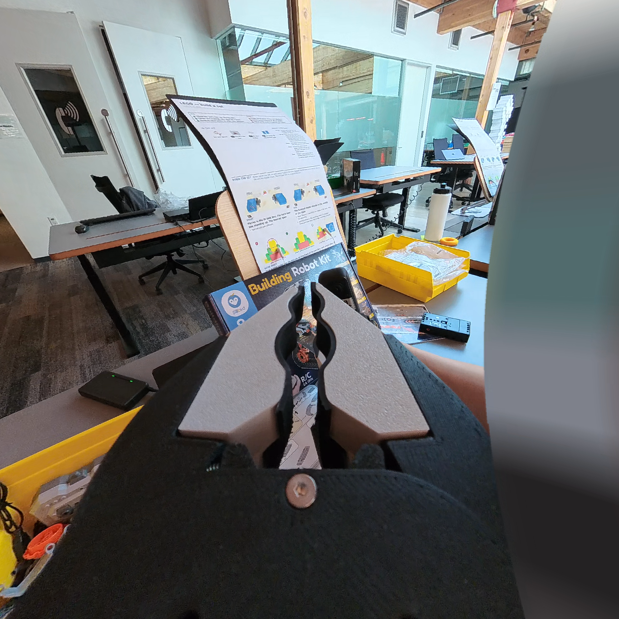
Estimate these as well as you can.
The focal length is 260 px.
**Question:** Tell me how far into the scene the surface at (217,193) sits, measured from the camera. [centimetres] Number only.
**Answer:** 158.4

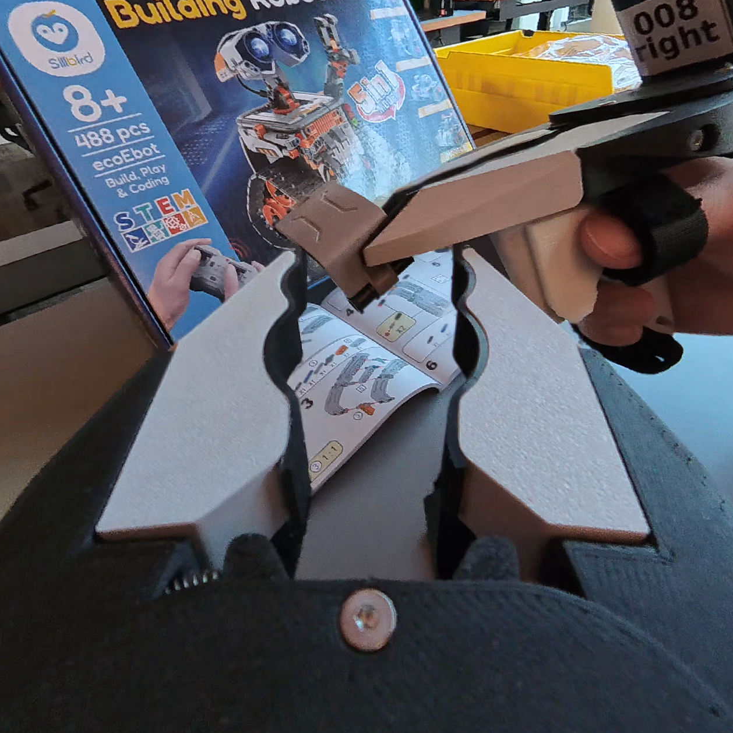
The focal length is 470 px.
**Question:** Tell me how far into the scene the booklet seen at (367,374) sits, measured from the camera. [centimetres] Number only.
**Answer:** 27.7

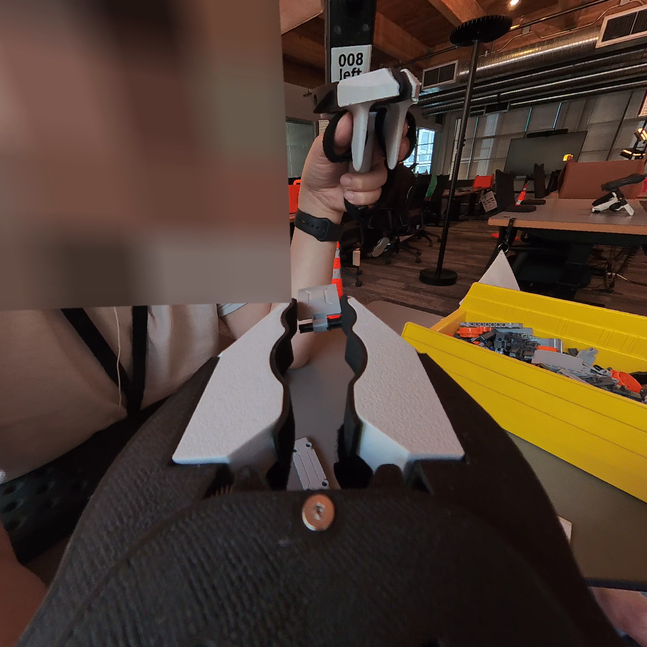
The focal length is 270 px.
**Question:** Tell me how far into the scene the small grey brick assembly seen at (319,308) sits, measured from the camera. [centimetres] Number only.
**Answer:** 14.8

